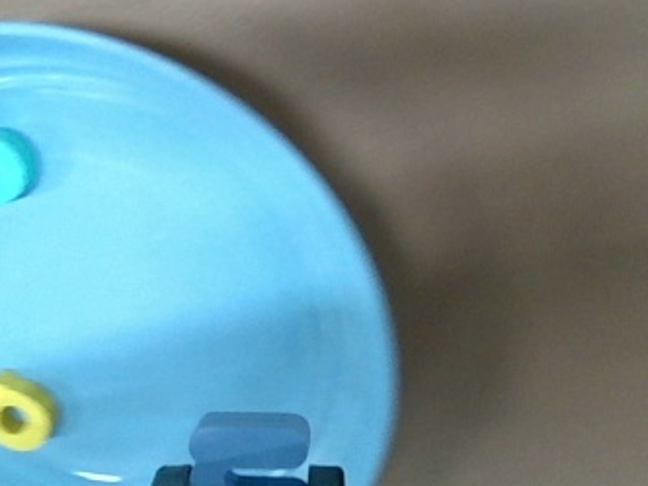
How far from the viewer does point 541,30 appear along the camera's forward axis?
19.2 centimetres

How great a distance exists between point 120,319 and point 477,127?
4.67 inches

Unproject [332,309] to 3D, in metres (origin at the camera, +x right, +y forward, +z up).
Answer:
(0.002, 0.209, -0.018)

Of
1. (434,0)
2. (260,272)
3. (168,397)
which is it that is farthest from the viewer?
(168,397)

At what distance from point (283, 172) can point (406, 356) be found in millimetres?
75

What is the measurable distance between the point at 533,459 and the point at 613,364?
41mm

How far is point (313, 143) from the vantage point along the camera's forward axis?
20.8cm

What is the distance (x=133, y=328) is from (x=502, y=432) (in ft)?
0.387

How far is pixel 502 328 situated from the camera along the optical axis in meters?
0.224

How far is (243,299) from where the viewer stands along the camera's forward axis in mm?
219

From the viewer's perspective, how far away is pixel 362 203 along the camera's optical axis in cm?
21.3

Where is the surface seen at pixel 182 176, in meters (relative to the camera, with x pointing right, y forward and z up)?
(-0.039, 0.205, 0.018)

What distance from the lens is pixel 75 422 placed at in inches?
9.62

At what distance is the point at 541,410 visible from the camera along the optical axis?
0.764 feet

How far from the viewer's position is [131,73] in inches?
7.26

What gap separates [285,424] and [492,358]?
0.315 feet

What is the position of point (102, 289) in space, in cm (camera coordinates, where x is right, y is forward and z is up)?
(-6.7, 22.5, -1.4)

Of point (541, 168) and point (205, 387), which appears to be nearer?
point (541, 168)

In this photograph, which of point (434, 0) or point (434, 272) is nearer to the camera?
point (434, 0)

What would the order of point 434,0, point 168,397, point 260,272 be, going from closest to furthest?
point 434,0 < point 260,272 < point 168,397

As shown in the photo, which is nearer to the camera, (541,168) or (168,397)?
(541,168)

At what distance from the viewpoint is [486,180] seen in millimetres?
207

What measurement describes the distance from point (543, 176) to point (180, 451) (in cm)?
14.0
